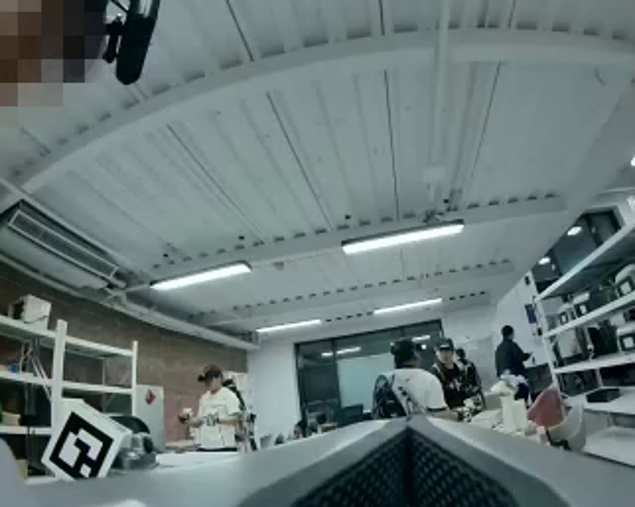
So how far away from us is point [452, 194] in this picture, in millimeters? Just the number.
2684
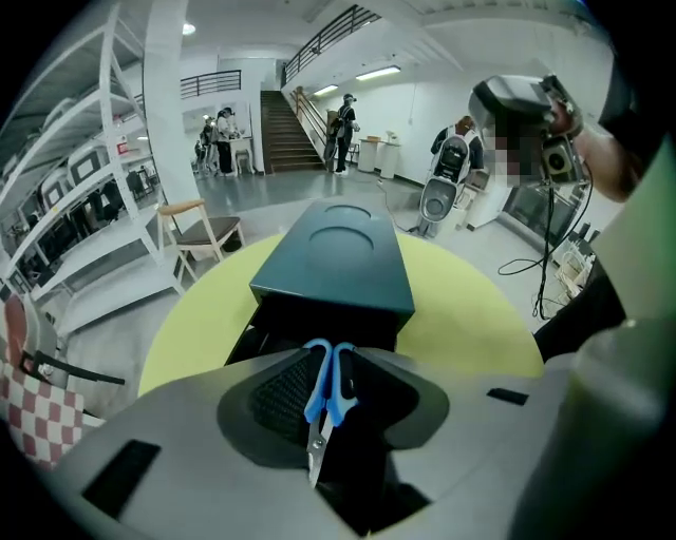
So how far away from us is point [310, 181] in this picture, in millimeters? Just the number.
2286
